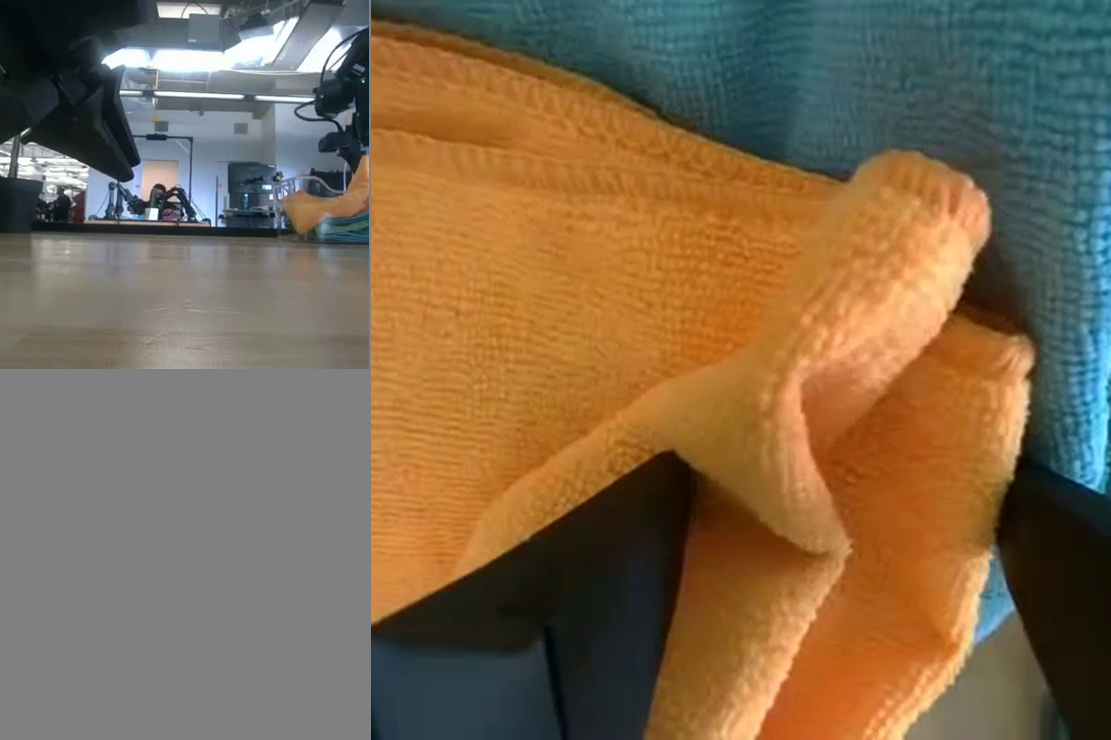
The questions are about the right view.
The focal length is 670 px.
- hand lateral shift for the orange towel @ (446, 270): 7 cm left.
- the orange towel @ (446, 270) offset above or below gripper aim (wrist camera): 3 cm up.
